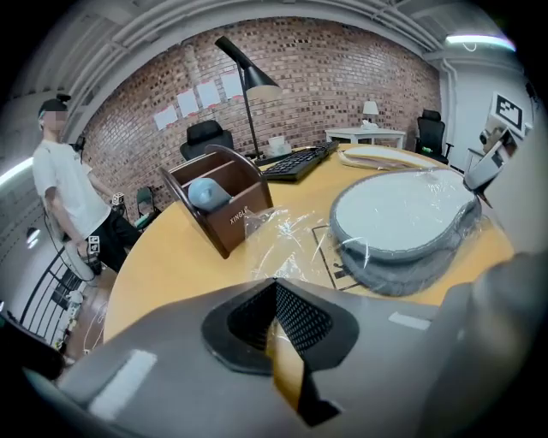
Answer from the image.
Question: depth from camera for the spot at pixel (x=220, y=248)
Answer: 143mm

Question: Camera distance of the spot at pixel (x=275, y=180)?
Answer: 312mm

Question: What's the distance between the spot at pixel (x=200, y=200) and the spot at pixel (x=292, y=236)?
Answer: 109mm

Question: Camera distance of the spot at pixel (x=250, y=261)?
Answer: 140mm

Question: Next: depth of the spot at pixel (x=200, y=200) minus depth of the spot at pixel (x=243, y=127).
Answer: -1186mm

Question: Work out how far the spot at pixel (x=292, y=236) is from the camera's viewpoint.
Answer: 155mm

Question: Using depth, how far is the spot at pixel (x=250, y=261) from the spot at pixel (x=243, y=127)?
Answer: 1629mm

